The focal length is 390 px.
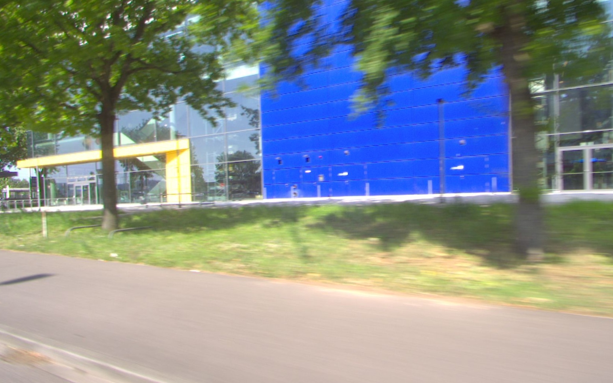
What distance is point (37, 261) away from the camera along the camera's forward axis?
8.68 metres

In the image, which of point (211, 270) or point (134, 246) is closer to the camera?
point (211, 270)

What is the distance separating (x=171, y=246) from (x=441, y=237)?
20.6ft

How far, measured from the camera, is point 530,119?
6.40 m

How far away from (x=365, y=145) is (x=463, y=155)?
6125 mm

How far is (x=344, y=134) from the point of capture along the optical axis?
2590 cm

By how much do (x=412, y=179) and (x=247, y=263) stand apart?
60.9ft

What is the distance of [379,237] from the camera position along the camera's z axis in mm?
9009

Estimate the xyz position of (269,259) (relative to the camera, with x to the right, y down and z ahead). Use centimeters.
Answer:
(-67, 122, 728)

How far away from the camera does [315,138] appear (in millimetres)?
27011

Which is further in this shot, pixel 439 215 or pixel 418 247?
pixel 439 215

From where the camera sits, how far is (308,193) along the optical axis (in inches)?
1077

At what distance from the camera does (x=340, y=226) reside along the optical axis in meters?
11.2

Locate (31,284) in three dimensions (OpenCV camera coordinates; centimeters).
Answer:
(-452, 147, 665)

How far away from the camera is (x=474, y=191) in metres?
21.8

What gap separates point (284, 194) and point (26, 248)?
61.7ft

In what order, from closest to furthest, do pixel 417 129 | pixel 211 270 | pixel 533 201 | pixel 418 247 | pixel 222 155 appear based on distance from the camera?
pixel 533 201, pixel 211 270, pixel 418 247, pixel 417 129, pixel 222 155

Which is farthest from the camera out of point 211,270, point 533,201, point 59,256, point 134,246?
point 134,246

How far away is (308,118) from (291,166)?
3.50m

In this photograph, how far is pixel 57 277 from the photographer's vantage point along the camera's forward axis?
703 cm

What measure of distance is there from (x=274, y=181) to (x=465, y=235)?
68.7 ft

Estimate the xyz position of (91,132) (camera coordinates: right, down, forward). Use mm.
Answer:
(-7134, -1870, 13420)

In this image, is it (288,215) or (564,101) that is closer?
(564,101)
